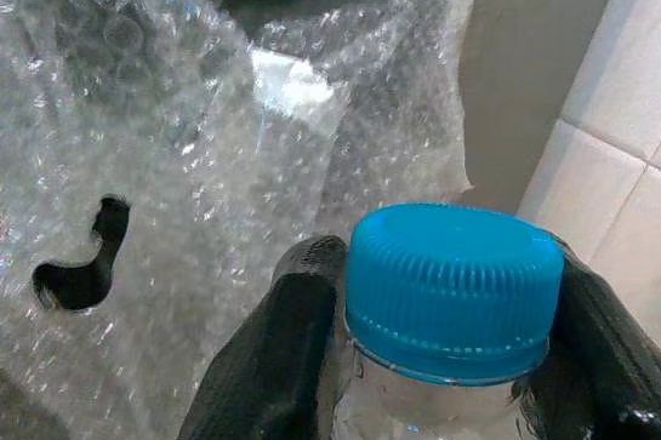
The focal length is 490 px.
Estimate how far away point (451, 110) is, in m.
0.293
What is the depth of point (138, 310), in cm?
15.3
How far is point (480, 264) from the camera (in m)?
0.060
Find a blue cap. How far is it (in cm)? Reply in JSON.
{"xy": [451, 286], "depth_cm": 5.9}
